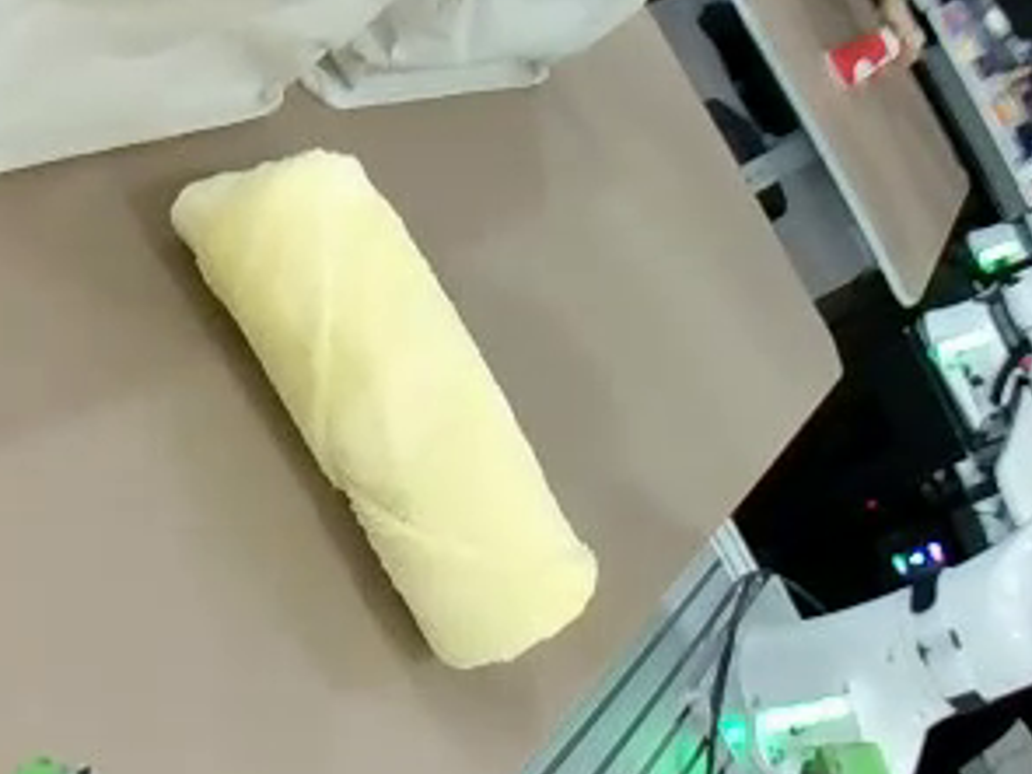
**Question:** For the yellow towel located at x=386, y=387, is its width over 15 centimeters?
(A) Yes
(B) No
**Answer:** B

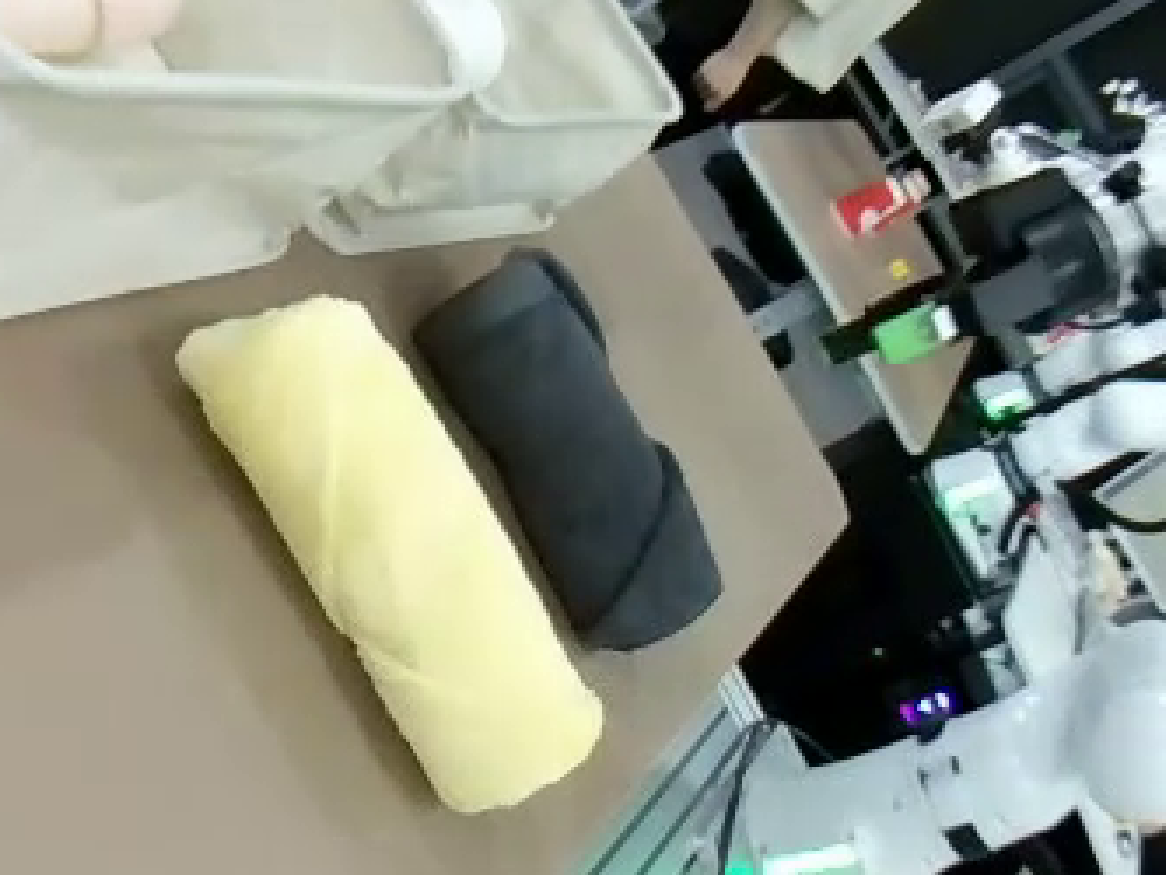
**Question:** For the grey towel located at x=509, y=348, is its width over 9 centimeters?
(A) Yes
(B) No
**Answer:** B

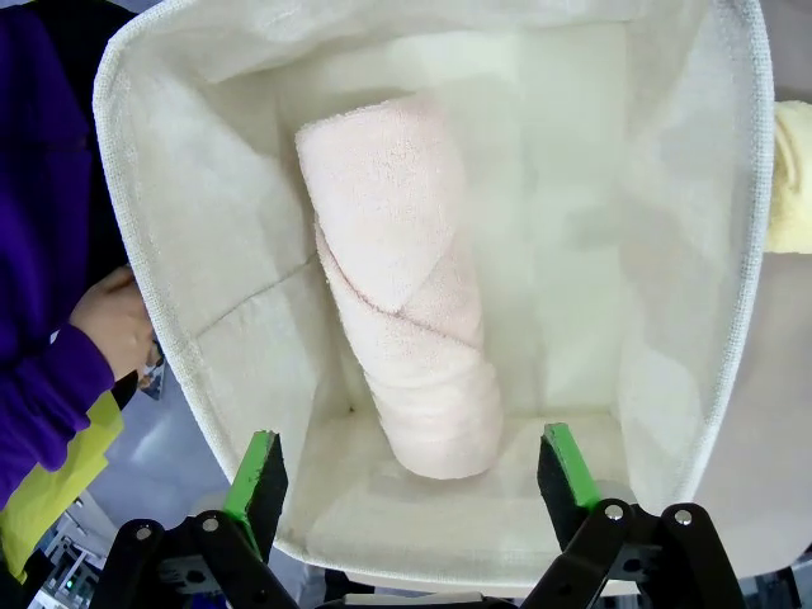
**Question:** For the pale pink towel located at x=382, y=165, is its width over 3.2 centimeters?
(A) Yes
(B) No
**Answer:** A

